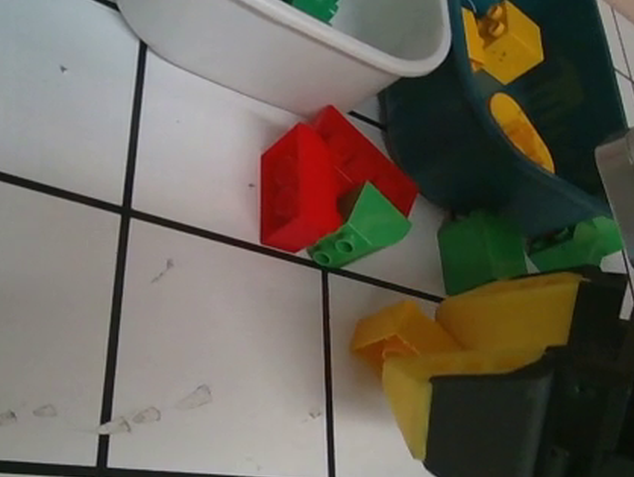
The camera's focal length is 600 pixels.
[request] From the camera's view, which side of the red lego located at 299,187 faces away from the green brick located at 481,248, right or left, so a sideways reach there won't hit the green brick located at 481,248?
[reply] left
[request] Two claims: the green brick located at 481,248 is to the left of the red lego located at 299,187, or the green brick located at 481,248 is to the right of the red lego located at 299,187, from the camera's view. Which direction appears in the true claim: right or left?
[reply] right
